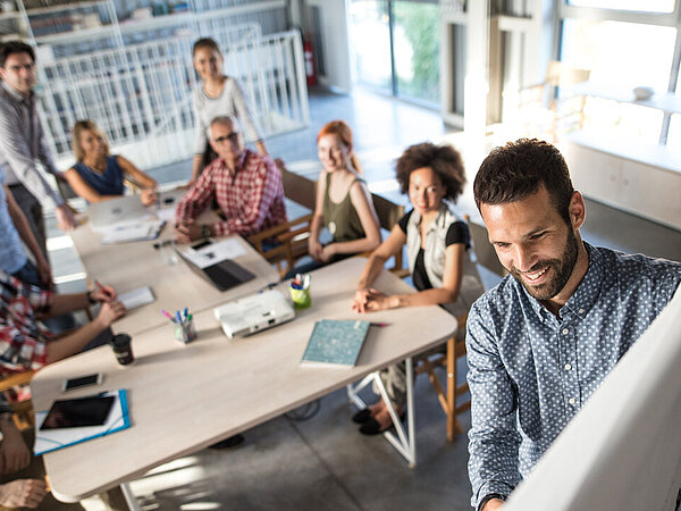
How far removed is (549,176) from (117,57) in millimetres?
9091

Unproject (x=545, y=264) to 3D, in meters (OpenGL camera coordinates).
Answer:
(0.40, -0.02, -1.15)

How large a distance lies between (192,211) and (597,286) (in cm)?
280

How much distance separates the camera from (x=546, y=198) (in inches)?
44.2

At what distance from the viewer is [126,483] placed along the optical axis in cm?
198

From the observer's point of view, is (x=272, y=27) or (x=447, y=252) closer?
(x=447, y=252)

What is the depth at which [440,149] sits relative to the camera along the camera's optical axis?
8.72 feet

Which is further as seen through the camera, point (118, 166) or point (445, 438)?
point (118, 166)

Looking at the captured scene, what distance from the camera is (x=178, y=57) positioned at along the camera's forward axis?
707 cm

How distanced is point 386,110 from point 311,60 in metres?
2.00

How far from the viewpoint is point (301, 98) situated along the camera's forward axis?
7.63 metres

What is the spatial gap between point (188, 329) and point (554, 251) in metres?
1.66

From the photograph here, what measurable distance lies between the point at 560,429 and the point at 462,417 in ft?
5.60

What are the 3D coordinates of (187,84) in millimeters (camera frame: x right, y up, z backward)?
(-2319, 2594, -8861)

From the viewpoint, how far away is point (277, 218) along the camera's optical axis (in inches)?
143

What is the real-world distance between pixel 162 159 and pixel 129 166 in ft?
10.7

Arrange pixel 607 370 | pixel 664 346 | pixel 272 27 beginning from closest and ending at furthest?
pixel 664 346 → pixel 607 370 → pixel 272 27

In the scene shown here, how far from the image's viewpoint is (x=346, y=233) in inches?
131

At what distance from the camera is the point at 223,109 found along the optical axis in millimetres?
4050

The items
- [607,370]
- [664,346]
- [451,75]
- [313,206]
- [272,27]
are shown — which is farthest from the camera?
[272,27]

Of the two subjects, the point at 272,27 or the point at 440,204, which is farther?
the point at 272,27

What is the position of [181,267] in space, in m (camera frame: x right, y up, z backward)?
(-0.83, -0.06, -3.02)

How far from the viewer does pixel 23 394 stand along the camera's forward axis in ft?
8.35
